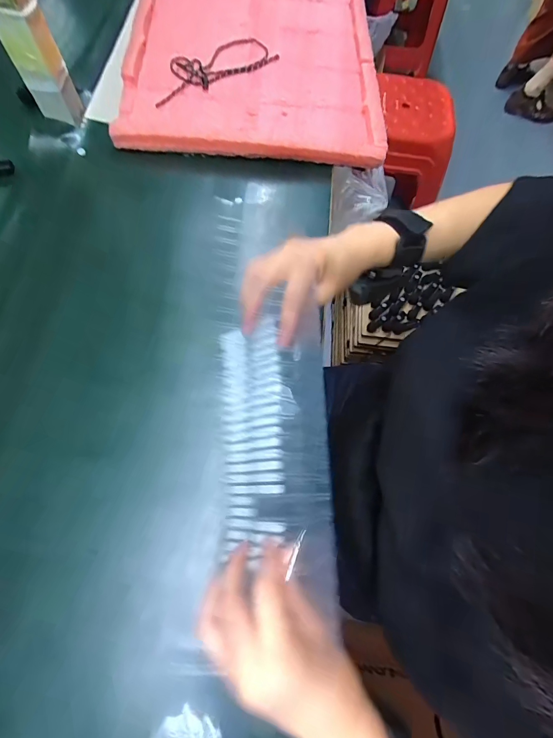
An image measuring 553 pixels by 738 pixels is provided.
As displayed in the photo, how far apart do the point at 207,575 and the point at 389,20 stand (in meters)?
1.758

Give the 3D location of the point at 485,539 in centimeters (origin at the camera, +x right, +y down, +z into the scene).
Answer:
(11.7, 9.5, 18.7)

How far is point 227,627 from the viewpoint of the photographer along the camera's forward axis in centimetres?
19.4

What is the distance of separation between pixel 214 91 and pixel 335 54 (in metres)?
0.217

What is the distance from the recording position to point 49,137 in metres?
0.447

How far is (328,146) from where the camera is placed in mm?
479

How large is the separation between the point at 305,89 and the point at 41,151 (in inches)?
15.63

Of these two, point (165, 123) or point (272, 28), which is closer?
point (165, 123)

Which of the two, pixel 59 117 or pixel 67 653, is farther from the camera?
pixel 59 117

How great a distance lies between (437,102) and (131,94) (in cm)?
89.7

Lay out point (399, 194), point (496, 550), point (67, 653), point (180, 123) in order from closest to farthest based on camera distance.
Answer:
point (496, 550), point (67, 653), point (180, 123), point (399, 194)

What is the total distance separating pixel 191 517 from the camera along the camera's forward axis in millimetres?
330

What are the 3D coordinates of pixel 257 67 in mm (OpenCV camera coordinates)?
(-30, -479, 530)

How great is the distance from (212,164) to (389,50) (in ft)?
4.850

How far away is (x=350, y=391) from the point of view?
17.63 inches

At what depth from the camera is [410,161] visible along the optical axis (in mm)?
937

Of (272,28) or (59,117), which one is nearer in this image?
(59,117)

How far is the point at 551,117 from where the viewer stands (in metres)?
1.621

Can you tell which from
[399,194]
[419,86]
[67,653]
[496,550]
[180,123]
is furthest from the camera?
[399,194]

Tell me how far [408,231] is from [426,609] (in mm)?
305

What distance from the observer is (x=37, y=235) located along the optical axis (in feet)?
1.260

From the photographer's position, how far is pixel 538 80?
143.1cm

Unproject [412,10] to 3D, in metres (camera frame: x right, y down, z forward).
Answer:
(0.655, -1.728, 1.607)
